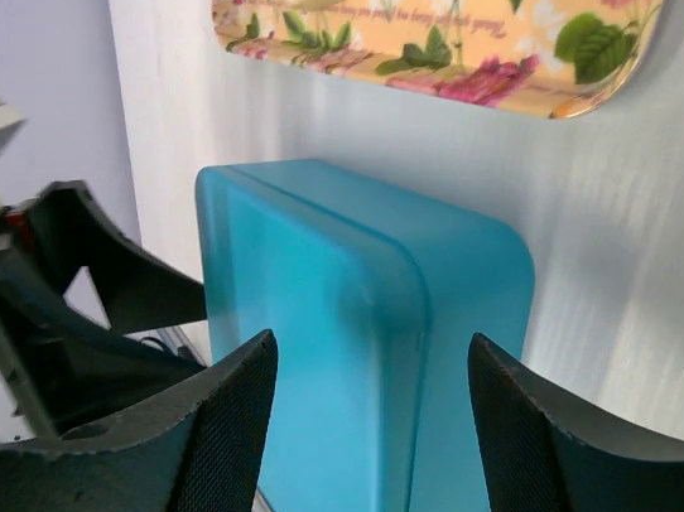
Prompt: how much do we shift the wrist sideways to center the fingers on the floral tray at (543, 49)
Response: 5.4 centimetres to the right

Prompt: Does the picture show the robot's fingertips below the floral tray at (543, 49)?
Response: yes

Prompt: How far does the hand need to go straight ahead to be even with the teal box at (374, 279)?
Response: 1.5 centimetres

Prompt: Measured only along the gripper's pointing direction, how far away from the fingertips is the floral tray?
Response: 7.6 centimetres

